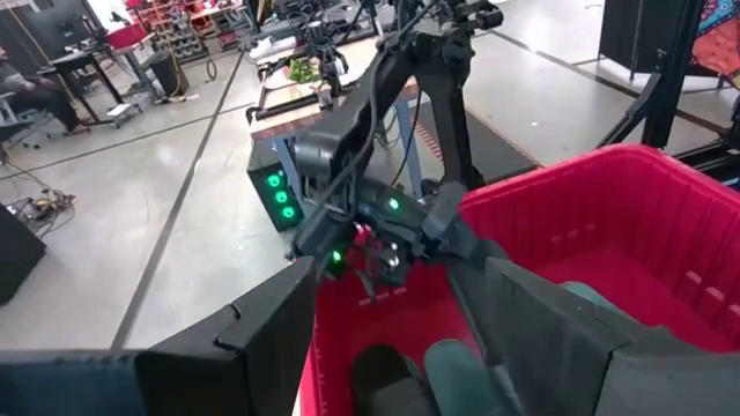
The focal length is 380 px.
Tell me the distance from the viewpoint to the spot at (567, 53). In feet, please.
11.8 feet.
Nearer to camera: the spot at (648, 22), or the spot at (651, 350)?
The spot at (651, 350).
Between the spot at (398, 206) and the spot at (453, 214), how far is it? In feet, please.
0.2 feet.
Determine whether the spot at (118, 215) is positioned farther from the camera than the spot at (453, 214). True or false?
True.
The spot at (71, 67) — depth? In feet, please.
15.5 feet.
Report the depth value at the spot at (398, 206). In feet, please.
1.4 feet.
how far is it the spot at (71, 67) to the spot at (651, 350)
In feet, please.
20.8 feet.
